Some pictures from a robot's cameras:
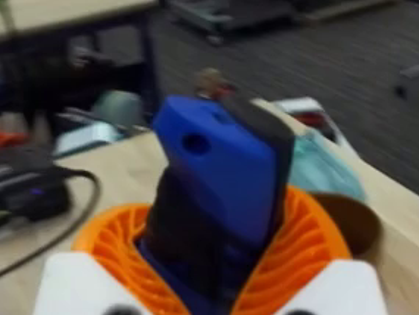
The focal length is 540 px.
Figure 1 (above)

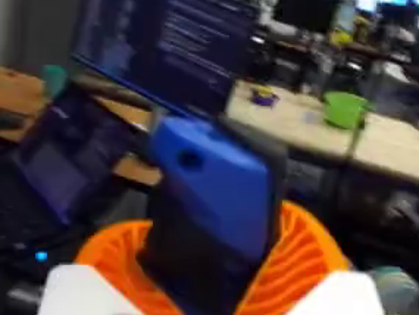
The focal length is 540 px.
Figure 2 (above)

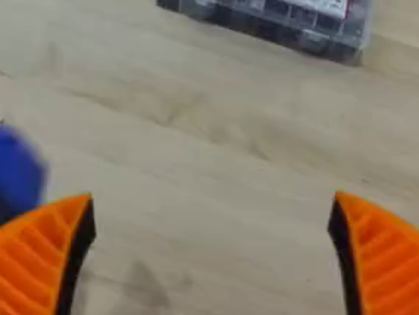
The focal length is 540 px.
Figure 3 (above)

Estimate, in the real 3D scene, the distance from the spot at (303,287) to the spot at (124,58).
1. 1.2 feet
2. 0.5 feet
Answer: 2
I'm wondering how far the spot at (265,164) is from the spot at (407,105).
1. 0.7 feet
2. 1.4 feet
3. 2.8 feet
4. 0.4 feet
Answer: 4
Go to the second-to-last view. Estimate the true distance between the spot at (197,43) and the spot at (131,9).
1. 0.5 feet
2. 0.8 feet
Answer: 2
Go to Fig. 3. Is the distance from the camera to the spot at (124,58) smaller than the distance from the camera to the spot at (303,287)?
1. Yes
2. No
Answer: 2
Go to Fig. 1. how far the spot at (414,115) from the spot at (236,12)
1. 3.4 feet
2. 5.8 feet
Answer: 2
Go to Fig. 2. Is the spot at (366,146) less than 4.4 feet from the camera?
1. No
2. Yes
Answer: 1
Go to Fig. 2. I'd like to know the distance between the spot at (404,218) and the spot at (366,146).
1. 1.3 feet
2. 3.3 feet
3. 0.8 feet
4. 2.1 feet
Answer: 1
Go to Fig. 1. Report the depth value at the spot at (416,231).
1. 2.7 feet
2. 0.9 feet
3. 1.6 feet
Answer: 1
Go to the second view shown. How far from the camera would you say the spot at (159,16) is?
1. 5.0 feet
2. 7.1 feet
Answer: 1
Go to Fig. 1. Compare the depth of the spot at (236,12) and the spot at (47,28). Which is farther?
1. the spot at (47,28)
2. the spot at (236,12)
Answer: 2
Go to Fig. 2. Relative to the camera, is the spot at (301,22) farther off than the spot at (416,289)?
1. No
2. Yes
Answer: 2
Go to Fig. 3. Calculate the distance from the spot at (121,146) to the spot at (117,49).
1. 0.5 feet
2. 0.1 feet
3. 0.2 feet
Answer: 3
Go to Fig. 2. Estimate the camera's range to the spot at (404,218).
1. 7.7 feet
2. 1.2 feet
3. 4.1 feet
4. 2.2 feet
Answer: 1
